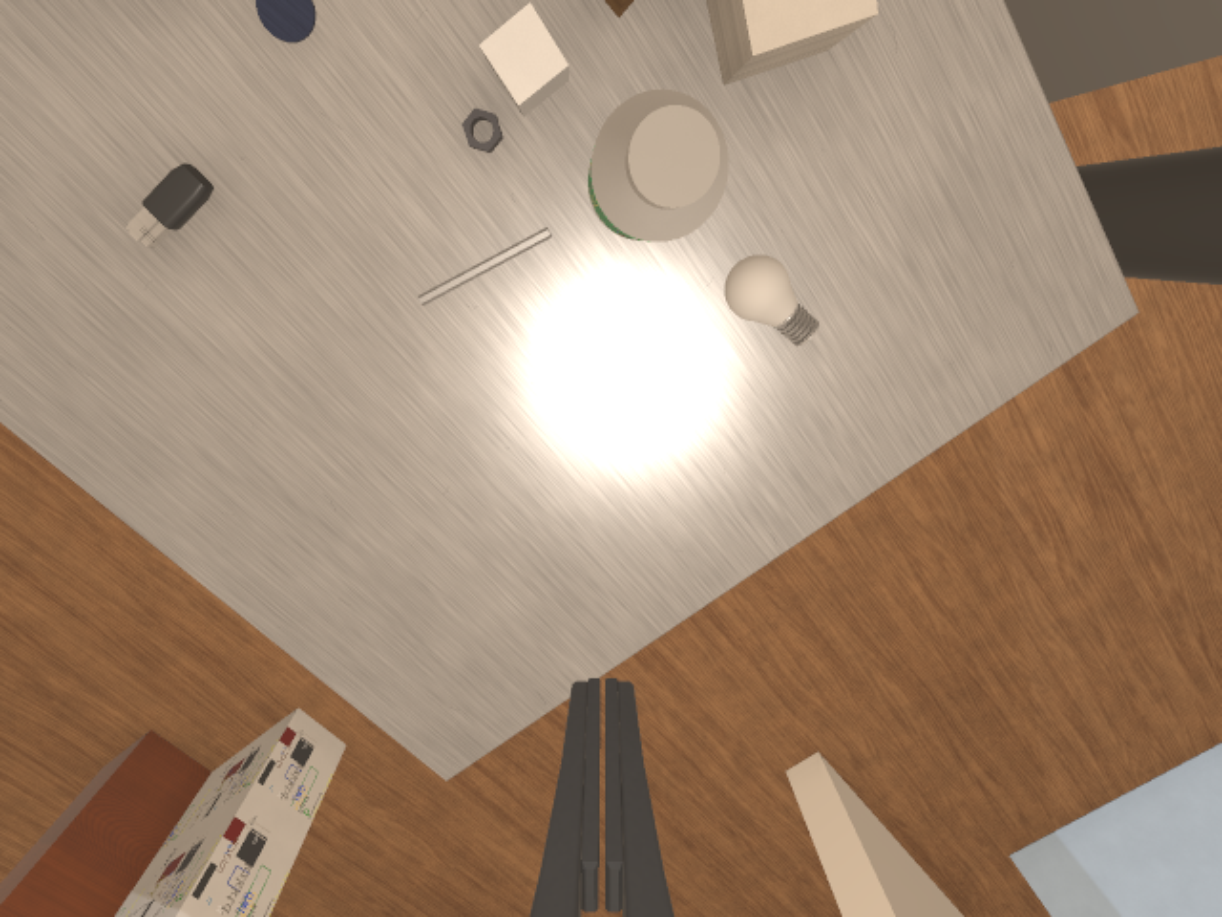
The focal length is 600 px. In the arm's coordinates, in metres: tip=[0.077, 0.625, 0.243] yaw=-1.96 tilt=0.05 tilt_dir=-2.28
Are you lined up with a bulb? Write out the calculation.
Bulb: pixel (768, 298)
Spot straight below the gripper: (582, 355)
Gap right in the image ≈ 0.090 m
Gap up in the image ≈ 0.033 m
Image right, in the arm's axes = (cos(yaw), sin(yaw)) = (cos(-1.96), sin(-1.96)) = (-0.379, -0.925)
Image up, in the arm's axes = (-sin(yaw), cos(yaw)) = (0.925, -0.379)
Move = gap right * image right + gap up * image up = 0.090 * (-0.379, -0.925) + 0.033 * (0.925, -0.379) = (-0.004, -0.096) m
Goal = tip + move = (0.077, 0.625) + (-0.004, -0.096) = (0.073, 0.529) m
Length of the move = sqrt((-0.004)^2 + (-0.096)^2) = 0.096 m
Lined up (within 0.02 m)? 0.096 >= 0.02, so no
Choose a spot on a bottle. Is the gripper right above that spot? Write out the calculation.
Bottle: pixel (657, 167)
Spot straight below the gripper: (582, 355)
Gap right in the image ≈ 0.024 m
Gap up in the image ≈ 0.082 m
Image right, in the arm's axes = (cos(yaw), sin(yaw)) = (cos(-1.96), sin(-1.96)) = (-0.379, -0.925)
Image up, in the arm's axes = (-sin(yaw), cos(yaw)) = (0.925, -0.379)
Move = gap right * image right + gap up * image up = 0.024 * (-0.379, -0.925) + 0.082 * (0.925, -0.379) = (0.067, -0.053) m
Goal = tip + move = (0.077, 0.625) + (0.067, -0.053) = (0.144, 0.572) m
Length of the move = sqrt(0.067^2 + (-0.053)^2) = 0.085 m
Lined up (within 0.02 m)? 0.085 >= 0.02, so no
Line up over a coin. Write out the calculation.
Coin: pixel (287, 18)
Spot straight below the gripper: (582, 355)
Gap right in the image ≈ -0.128 m
Gap up in the image ≈ 0.149 m
Image right, in the arm's axes = (cos(yaw), sin(yaw)) = (cos(-1.96), sin(-1.96)) = (-0.379, -0.925)
Image up, in the arm's axes = (-sin(yaw), cos(yaw)) = (0.925, -0.379)
Move = gap right * image right + gap up * image up = -0.128 * (-0.379, -0.925) + 0.149 * (0.925, -0.379) = (0.186, 0.062) m
Goal = tip + move = (0.077, 0.625) + (0.186, 0.062) = (0.263, 0.687) m
Length of the move = sqrt(0.186^2 + 0.062^2) = 0.196 m
Lined up before the move (within 0.02 m)? 0.196 >= 0.02, so no
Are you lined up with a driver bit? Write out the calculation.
Driver bit: pixel (485, 266)
Spot straight below the gripper: (582, 355)
Gap right in the image ≈ -0.048 m
Gap up in the image ≈ 0.046 m
Image right, in the arm's axes = (cos(yaw), sin(yaw)) = (cos(-1.96), sin(-1.96)) = (-0.379, -0.925)
Image up, in the arm's axes = (-sin(yaw), cos(yaw)) = (0.925, -0.379)
Move = gap right * image right + gap up * image up = -0.048 * (-0.379, -0.925) + 0.046 * (0.925, -0.379) = (0.061, 0.027) m
Goal = tip + move = (0.077, 0.625) + (0.061, 0.027) = (0.138, 0.652) m
Length of the move = sqrt(0.061^2 + 0.027^2) = 0.067 m
Lined up (within 0.02 m)? 0.067 >= 0.02, so no
